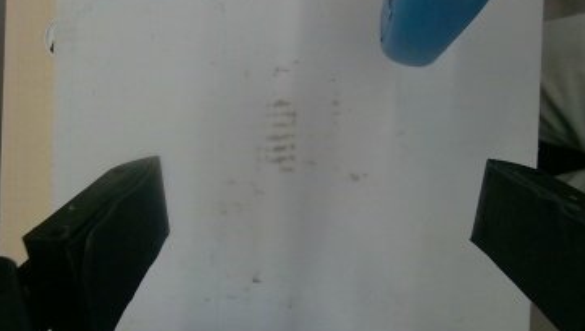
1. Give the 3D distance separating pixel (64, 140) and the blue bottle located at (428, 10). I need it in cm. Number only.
40.0
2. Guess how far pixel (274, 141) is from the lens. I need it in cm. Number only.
35.6
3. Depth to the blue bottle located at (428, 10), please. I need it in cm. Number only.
15.8
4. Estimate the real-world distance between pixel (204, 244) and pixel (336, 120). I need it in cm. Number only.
18.6
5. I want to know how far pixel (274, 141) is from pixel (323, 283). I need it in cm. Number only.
14.8
